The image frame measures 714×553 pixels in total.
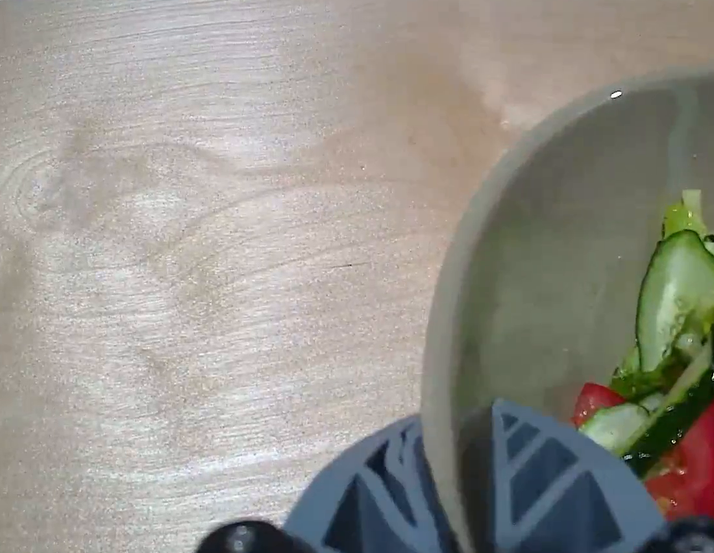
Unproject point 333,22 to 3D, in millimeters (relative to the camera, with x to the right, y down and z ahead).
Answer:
(-17, -144, 355)

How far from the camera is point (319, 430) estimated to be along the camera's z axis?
202 mm

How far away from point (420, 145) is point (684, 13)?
0.23m

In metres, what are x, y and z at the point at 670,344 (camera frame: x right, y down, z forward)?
(0.068, 0.016, 0.130)

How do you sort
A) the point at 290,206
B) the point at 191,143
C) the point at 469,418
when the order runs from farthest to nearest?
the point at 191,143, the point at 290,206, the point at 469,418

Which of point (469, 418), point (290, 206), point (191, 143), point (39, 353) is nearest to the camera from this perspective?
point (469, 418)

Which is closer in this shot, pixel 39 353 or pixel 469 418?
pixel 469 418

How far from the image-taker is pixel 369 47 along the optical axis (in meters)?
0.34

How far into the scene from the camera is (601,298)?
0.505 ft

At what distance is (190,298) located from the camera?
237 mm

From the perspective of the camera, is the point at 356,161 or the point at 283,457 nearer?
the point at 283,457

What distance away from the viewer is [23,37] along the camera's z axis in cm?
35.7

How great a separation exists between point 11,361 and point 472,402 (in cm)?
17.5

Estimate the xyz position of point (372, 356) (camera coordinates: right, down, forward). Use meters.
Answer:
(0.004, 0.027, 0.217)

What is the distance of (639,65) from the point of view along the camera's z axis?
32.8cm

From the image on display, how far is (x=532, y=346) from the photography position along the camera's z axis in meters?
0.14

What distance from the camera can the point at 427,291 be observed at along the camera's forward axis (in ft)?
0.77

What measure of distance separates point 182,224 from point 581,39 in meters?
0.24

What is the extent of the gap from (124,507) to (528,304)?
131mm

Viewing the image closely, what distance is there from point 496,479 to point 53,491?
0.15 metres

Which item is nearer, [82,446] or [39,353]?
[82,446]

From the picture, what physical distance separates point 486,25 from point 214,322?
0.785 feet

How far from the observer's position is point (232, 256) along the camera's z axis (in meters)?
0.25
